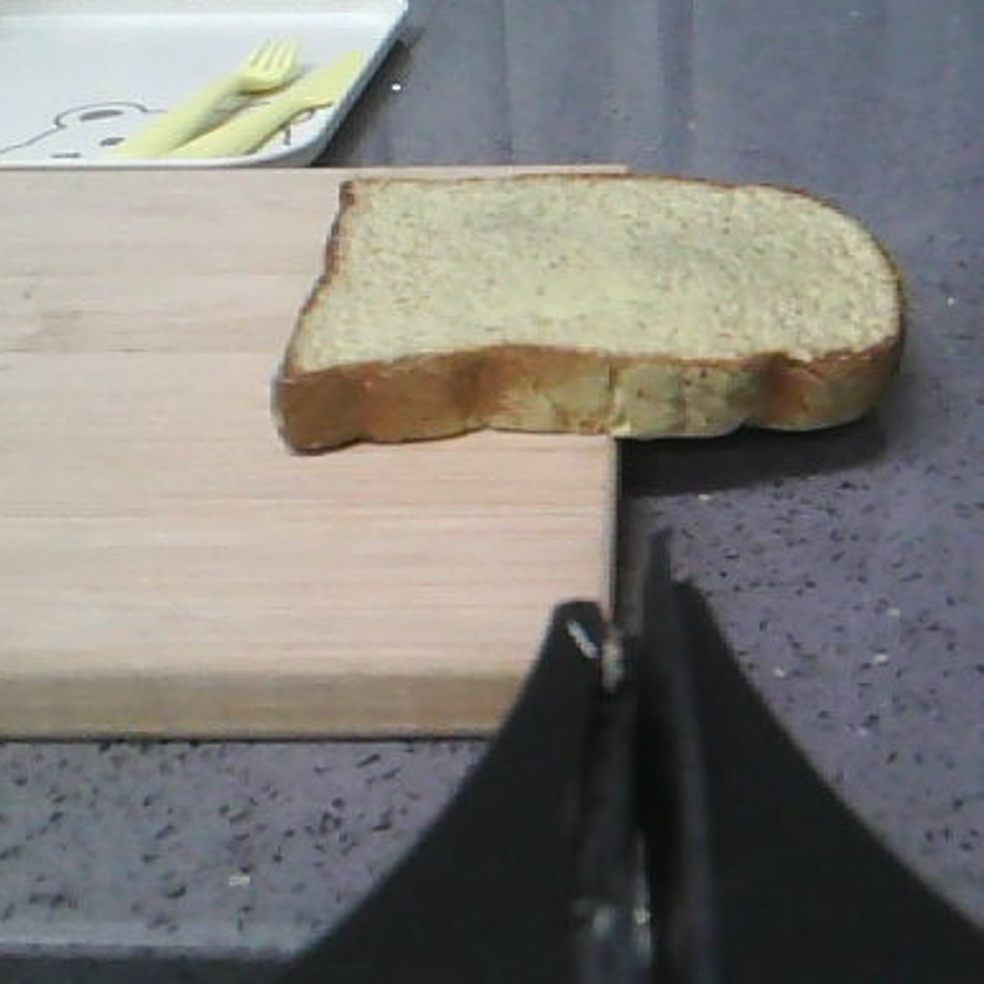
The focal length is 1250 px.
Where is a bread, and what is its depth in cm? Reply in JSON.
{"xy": [595, 307], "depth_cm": 28.4}
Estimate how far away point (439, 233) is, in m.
0.324
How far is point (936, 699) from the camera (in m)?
0.218
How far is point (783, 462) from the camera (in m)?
0.288
